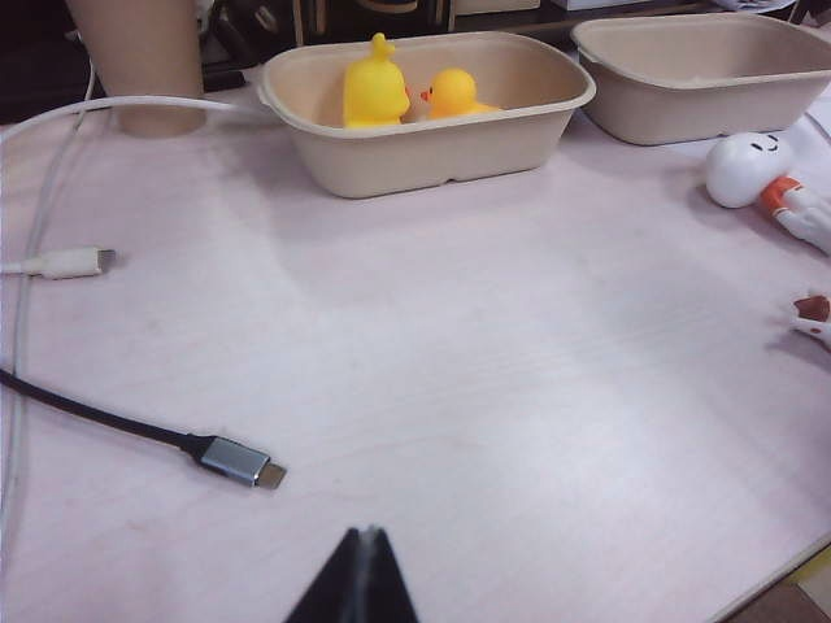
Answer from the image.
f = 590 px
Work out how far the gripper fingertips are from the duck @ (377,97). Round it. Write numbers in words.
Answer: twenty-nine centimetres
